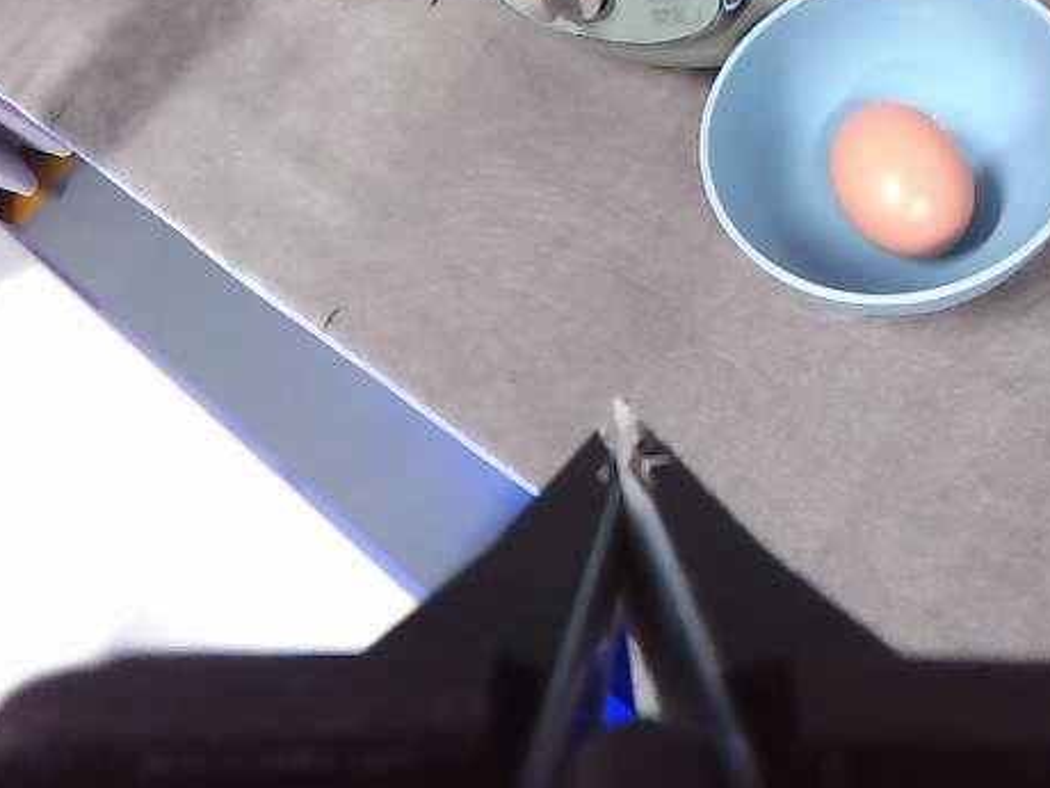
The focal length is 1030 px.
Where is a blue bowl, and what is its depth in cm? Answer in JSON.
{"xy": [939, 39], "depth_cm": 35.1}
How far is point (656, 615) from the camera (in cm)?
9.9
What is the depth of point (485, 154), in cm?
43.7
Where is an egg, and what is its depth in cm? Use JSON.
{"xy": [898, 172], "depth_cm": 33.0}
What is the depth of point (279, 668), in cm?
5.6
